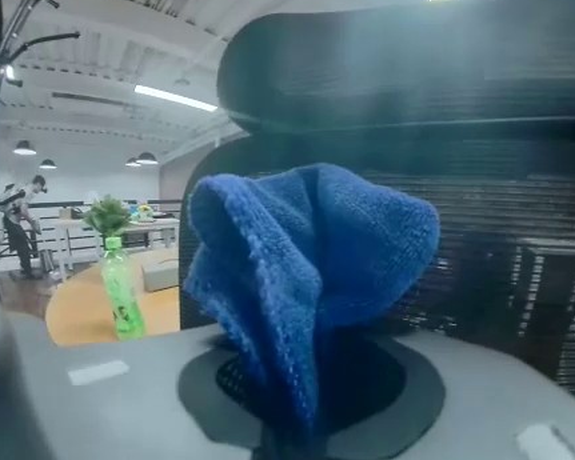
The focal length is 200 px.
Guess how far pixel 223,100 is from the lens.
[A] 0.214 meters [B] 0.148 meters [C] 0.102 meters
[B]
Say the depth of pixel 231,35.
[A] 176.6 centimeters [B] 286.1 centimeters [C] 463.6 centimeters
[A]
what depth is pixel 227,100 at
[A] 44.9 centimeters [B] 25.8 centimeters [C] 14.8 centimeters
[C]
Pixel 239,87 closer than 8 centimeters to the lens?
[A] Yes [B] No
[B]
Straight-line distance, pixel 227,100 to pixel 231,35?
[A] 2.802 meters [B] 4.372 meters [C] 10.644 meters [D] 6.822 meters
[A]
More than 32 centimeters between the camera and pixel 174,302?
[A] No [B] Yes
[B]
